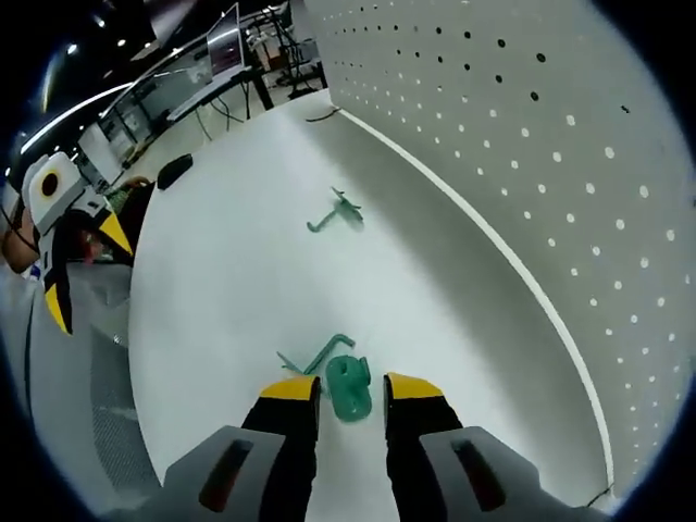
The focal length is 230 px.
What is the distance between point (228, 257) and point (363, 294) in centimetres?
14.2

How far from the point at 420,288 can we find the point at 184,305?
22.7cm

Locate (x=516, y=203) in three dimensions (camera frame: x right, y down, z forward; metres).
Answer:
(0.116, -0.046, 0.128)

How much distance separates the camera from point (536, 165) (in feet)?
0.310

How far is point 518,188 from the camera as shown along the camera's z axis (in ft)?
0.392

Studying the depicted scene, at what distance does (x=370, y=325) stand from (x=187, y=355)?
172 millimetres

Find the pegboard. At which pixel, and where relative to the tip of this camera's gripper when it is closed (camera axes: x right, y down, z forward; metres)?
[522, 163], offset (0.097, -0.122, -0.023)

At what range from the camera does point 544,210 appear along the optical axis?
0.105 m

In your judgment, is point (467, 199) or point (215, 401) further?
point (467, 199)

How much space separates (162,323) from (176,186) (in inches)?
11.56

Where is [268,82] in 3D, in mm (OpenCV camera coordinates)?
(-1733, -3874, 3340)

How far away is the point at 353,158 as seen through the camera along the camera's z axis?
0.824 feet

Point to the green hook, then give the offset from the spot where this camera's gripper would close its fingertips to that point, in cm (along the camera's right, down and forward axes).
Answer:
[348, 388], offset (-1.3, 2.0, 0.4)

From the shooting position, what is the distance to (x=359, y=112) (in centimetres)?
27.1

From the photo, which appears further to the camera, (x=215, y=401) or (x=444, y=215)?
(x=444, y=215)

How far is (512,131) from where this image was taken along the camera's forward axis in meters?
0.097

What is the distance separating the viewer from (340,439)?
12.0cm

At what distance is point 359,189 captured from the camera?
22.2 cm

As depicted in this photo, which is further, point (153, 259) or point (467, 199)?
point (153, 259)
